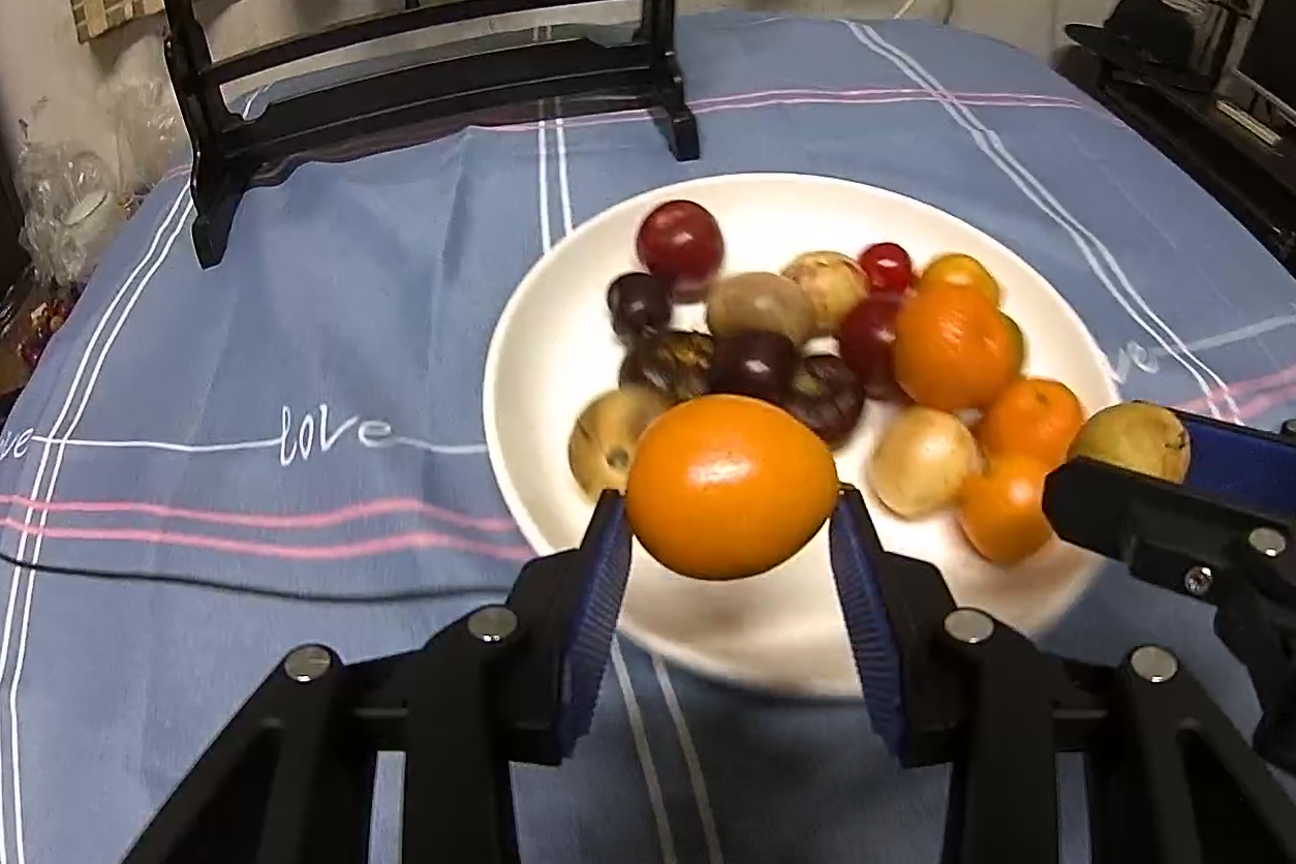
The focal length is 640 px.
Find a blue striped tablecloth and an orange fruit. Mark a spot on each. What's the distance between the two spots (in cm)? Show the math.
Blue striped tablecloth: at (264, 432), depth ~ 22.5 cm
Orange fruit: at (729, 484), depth ~ 10.4 cm
Offset in the image plane ~ 20.6 cm
Depth offset = 22.5 - 10.4 = 12.1 cm
Straight-line distance = sqrt(offset in the image plane**2 + depth offset**2) = sqrt(20.6**2 + 12.1**2) = 23.9 cm
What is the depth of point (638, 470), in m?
0.11
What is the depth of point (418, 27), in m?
0.34
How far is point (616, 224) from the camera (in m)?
0.29
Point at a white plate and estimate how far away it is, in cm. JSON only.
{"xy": [543, 349], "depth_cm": 24.8}
